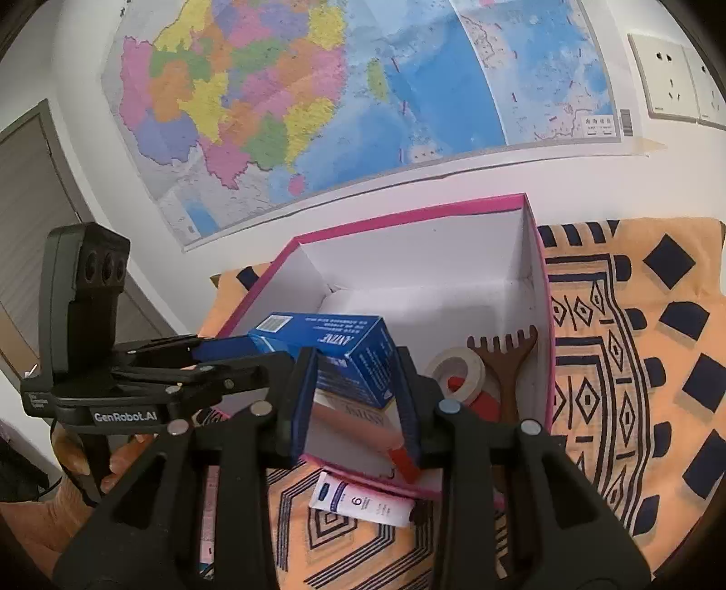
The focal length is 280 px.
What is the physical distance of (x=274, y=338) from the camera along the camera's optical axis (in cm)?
15.4

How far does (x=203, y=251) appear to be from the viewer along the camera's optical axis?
63.0 centimetres

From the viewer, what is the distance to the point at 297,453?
0.226ft

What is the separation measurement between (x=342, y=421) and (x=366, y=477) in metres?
0.14

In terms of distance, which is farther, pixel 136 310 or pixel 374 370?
pixel 136 310

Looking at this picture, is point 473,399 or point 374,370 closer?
point 374,370

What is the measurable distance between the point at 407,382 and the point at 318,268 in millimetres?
318

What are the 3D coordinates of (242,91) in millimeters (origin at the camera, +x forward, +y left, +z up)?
(292, 150, 263)

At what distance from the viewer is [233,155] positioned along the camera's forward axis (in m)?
0.38

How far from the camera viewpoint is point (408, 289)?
348 mm

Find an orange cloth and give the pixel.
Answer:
[635,363]

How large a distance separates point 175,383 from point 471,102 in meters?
0.31

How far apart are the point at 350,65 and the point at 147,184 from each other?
0.64 m

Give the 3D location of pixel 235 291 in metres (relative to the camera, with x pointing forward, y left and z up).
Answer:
(0.538, 0.238, -0.013)

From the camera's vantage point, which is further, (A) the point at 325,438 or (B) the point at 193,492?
(A) the point at 325,438

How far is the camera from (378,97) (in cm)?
24.1

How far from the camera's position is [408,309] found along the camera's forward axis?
32.4cm

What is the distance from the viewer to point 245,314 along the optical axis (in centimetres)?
30.0
